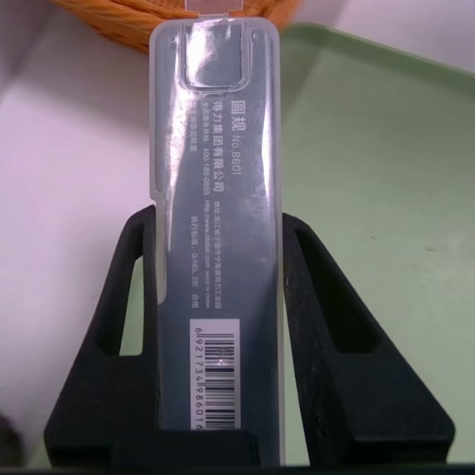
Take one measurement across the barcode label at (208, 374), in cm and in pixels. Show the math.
Real size ≈ 1.7 cm
Edges: (191, 374), (239, 374)
Size in pixels = 239 - 191 = 48 px
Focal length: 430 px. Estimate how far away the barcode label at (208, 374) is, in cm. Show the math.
Depth = focal length · real size / size in pixels = 430 · 1.7 / 48 = 15.2 cm
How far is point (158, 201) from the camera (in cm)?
15.4
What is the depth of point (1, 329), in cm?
29.1
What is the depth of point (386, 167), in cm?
26.3
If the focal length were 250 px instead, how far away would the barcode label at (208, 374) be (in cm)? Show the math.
Depth = focal length · real size / size in pixels = 250 · 1.7 / 48 = 8.9 cm
